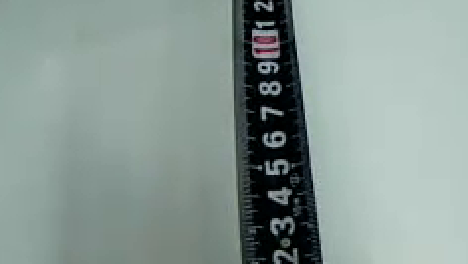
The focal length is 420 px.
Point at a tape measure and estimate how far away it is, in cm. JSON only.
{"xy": [282, 263], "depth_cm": 12.0}
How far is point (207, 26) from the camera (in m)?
0.182
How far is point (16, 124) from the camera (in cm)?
16.5
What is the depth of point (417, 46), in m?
0.173
